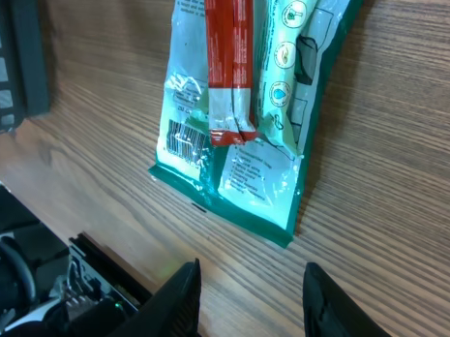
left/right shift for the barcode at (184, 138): 2.1 inches left
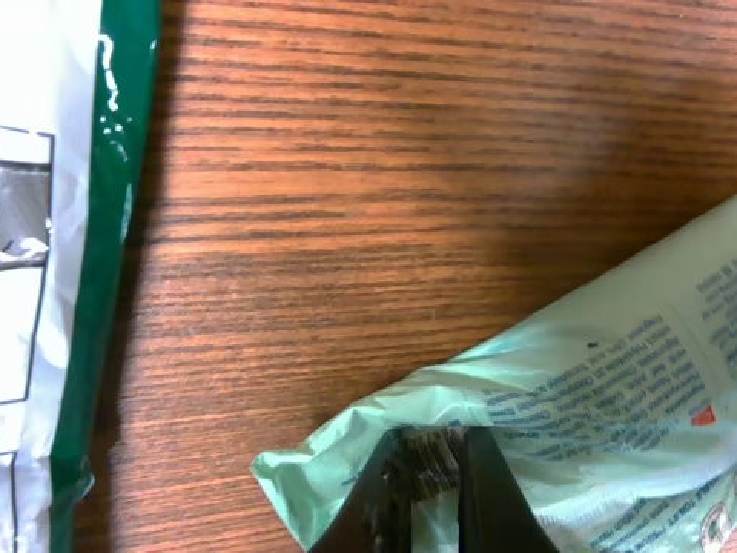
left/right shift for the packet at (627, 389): 1.5 inches right
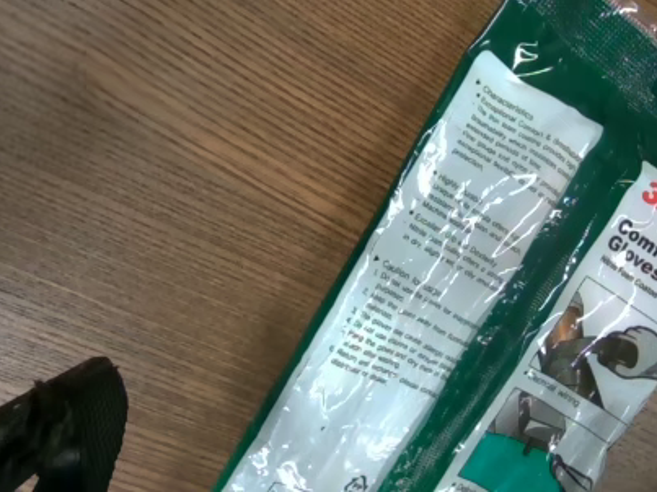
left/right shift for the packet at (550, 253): 2.1 inches right
